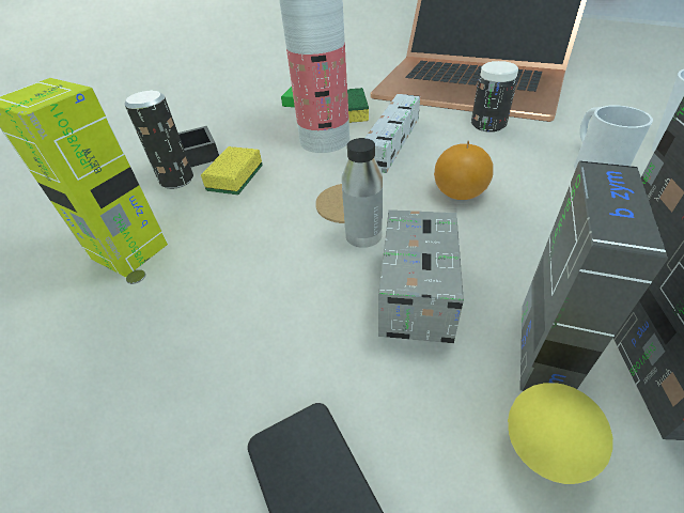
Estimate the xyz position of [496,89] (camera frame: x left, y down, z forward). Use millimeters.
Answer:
(-245, -265, 633)

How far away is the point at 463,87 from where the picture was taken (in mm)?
805

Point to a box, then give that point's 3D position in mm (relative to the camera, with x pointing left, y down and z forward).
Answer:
(82, 171), at (260, -85, 400)

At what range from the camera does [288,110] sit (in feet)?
2.639

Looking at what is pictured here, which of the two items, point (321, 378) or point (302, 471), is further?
point (321, 378)

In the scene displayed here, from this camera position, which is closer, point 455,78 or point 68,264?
point 68,264

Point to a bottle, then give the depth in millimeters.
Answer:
(362, 195), 441 millimeters

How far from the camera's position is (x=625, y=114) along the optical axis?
1.815 feet

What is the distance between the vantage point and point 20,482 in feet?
1.049

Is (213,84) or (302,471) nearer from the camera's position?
(302,471)

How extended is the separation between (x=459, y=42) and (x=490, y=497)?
0.920 metres

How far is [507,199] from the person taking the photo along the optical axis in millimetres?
548

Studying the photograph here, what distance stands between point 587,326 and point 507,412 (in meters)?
0.108

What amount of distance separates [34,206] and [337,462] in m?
0.600

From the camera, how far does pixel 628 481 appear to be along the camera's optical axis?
0.294 metres

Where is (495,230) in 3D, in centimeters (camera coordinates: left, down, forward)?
(-19.3, -3.3, 50.4)

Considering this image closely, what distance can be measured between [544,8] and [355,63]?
1.375 ft

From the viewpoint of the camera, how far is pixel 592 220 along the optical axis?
9.72 inches

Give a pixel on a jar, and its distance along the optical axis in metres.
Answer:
(494, 95), 0.641 metres

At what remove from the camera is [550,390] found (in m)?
0.284
